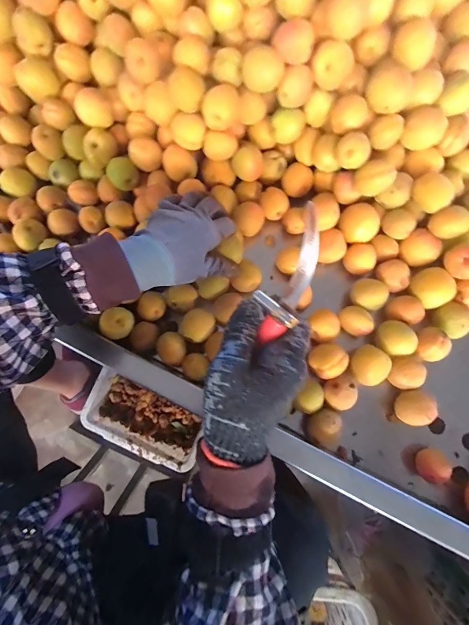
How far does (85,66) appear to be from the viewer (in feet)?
1.281

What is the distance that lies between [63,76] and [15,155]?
0.130m

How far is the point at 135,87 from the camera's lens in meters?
0.359

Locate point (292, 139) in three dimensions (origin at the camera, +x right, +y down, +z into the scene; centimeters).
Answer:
(7.3, -21.9, 37.9)

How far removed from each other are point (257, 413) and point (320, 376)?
0.509 feet

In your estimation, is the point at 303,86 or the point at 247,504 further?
the point at 303,86

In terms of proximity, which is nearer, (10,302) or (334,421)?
(10,302)

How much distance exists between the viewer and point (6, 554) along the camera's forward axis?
226 mm

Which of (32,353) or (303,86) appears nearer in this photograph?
(32,353)

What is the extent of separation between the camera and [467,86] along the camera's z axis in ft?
1.077

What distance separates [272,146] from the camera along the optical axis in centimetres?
40.4

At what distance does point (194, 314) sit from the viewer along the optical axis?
357 mm

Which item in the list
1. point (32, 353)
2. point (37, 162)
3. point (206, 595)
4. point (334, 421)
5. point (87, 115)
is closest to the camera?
point (206, 595)

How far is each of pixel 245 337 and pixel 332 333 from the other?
0.558 feet

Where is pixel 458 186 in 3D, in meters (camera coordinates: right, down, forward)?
(0.275, -0.155, 0.368)

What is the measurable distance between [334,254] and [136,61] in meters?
0.317

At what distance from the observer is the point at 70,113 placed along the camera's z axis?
38.4 cm

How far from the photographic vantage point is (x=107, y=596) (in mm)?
445

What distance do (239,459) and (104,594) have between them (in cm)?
44.5

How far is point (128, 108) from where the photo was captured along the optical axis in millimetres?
383

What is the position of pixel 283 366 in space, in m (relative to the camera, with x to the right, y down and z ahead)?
(0.034, 0.038, 0.207)

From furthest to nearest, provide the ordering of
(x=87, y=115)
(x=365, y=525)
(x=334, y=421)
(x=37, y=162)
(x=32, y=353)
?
(x=365, y=525), (x=37, y=162), (x=87, y=115), (x=334, y=421), (x=32, y=353)

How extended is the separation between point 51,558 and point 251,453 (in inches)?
8.12
